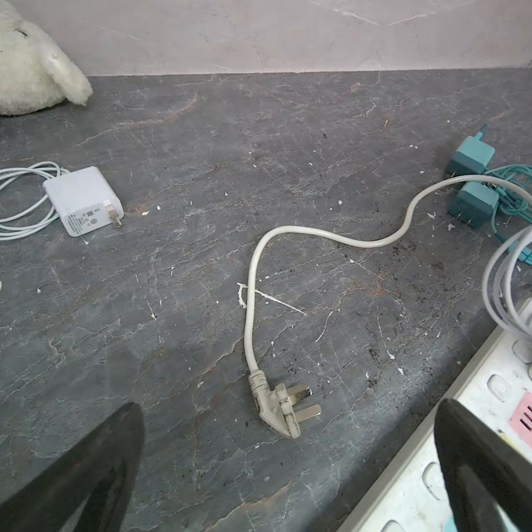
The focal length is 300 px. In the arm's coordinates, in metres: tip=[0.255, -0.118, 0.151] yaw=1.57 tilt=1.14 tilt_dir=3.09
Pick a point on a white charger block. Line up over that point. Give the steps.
White charger block: at (81, 196)
Where the gripper would land: (268, 467)
Error right in the picture: about -0.181 m
Error up in the picture: about 0.193 m
Picture right, in the arm's axes = (cos(yaw), sin(yaw)) = (cos(1.57), sin(1.57)) = (0.001, 1.000)
Picture up, in the arm's axes = (-sin(yaw), cos(yaw)) = (-1.000, 0.001)
Move = error right * picture right + error up * picture up = -0.181 * (0.001, 1.000) + 0.193 * (-1.000, 0.001) = (-0.193, -0.181) m
Goal = tip + move = (0.255, -0.118) + (-0.193, -0.181) = (0.062, -0.299) m
Distance to move = sqrt((-0.193)^2 + (-0.181)^2) = 0.265 m
Lined up already (within 0.02 m)? 0.265 >= 0.02, so no
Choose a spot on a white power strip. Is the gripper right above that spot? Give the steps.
White power strip: at (404, 503)
Where the gripper would land: (268, 467)
Error right in the picture: about 0.079 m
Error up in the picture: about -0.019 m
Picture right, in the arm's axes = (cos(yaw), sin(yaw)) = (cos(1.57), sin(1.57)) = (0.001, 1.000)
Picture up, in the arm's axes = (-sin(yaw), cos(yaw)) = (-1.000, 0.001)
Move = error right * picture right + error up * picture up = 0.079 * (0.001, 1.000) + (-0.019) * (-1.000, 0.001) = (0.019, 0.079) m
Goal = tip + move = (0.255, -0.118) + (0.019, 0.079) = (0.274, -0.039) m
Distance to move = sqrt(0.019^2 + 0.079^2) = 0.081 m
Lined up (within 0.02 m)? 0.081 >= 0.02, so no
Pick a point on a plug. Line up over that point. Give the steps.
Plug: at (472, 158)
Where the gripper would land: (268, 467)
Error right in the picture: about 0.252 m
Error up in the picture: about 0.307 m
Picture right, in the arm's axes = (cos(yaw), sin(yaw)) = (cos(1.57), sin(1.57)) = (0.001, 1.000)
Picture up, in the arm's axes = (-sin(yaw), cos(yaw)) = (-1.000, 0.001)
Move = error right * picture right + error up * picture up = 0.252 * (0.001, 1.000) + 0.307 * (-1.000, 0.001) = (-0.307, 0.252) m
Goal = tip + move = (0.255, -0.118) + (-0.307, 0.252) = (-0.052, 0.134) m
Distance to move = sqrt((-0.307)^2 + 0.252^2) = 0.397 m
Lined up already (within 0.02 m)? 0.397 >= 0.02, so no
